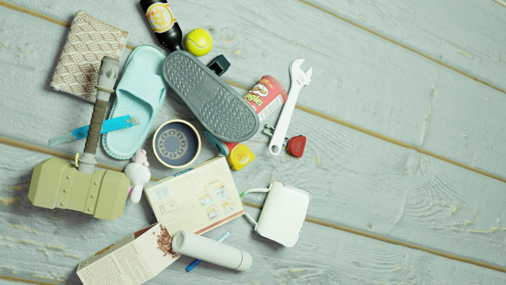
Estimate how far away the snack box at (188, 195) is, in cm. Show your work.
Opposite edges: (155, 216), (235, 183)
Actual size parallel to the image plane ~ 20.8 cm
Apparent size = sqrt((235 - 155)**2 + (216 - 183)**2) = 87 px
Focal length ~ 470 px
Depth = focal length * actual size / apparent size = 470 * 20.8 / 87 = 112.4 cm
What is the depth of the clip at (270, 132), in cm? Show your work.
Opposite edges: (263, 127), (288, 142)
Actual size parallel to the image plane ~ 7.5 cm
Apparent size = sqrt((288 - 263)**2 + (142 - 127)**2) = 29 px
Depth = focal length * actual size / apparent size = 470 * 7.5 / 29 = 121.6 cm
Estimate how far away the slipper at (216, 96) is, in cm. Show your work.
Opposite edges: (167, 55), (249, 138)
Actual size parallel to the image plane ~ 27.1 cm
Apparent size = sqrt((249 - 167)**2 + (138 - 55)**2) = 117 px
Depth = focal length * actual size / apparent size = 470 * 27.1 / 117 = 108.9 cm
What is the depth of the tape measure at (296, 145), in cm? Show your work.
Opposite edges: (296, 135), (296, 157)
Actual size parallel to the image plane ~ 5.7 cm
Apparent size = 157 - 135 = 22 px
Depth = focal length * actual size / apparent size = 470 * 5.7 / 22 = 121.8 cm
